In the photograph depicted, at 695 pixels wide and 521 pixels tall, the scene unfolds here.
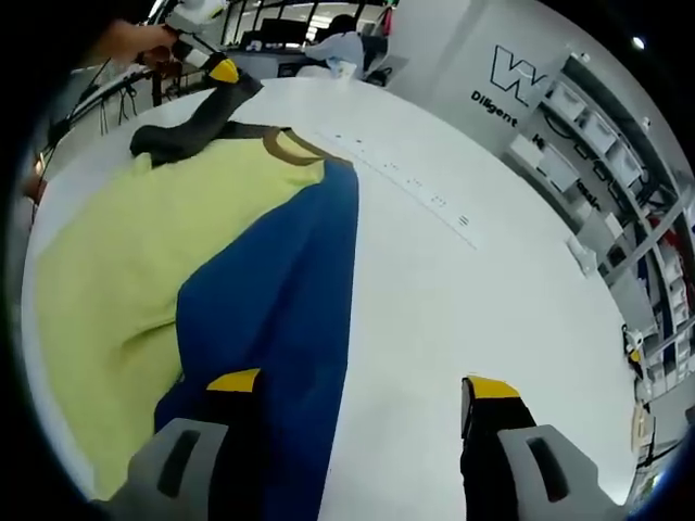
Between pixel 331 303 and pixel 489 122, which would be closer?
pixel 331 303

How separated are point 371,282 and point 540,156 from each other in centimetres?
191.9

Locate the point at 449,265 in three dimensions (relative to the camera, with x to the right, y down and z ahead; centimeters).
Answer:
(9.2, -0.6, 22.7)

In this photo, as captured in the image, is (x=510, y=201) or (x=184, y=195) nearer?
(x=184, y=195)

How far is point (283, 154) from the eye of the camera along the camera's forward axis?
244 mm

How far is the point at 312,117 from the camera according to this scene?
34.3cm

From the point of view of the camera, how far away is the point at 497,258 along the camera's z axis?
0.879 feet

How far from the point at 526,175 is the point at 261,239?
7.678 ft

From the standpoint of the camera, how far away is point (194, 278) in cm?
10.4

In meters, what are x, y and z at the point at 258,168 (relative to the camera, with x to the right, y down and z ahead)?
(-0.112, -0.113, 0.218)

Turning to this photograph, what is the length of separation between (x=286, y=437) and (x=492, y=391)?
11.2 cm

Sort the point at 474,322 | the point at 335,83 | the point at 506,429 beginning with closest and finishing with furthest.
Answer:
the point at 506,429
the point at 474,322
the point at 335,83

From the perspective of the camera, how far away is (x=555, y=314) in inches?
10.05

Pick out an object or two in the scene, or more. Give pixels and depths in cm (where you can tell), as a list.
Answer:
- dark grey sleeve (178, 136)
- blue sleeve (282, 315): 13.7 cm

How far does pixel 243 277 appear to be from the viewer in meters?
0.122

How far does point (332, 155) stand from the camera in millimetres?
270

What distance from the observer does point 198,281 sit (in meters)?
0.104

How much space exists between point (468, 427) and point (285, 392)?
101 mm
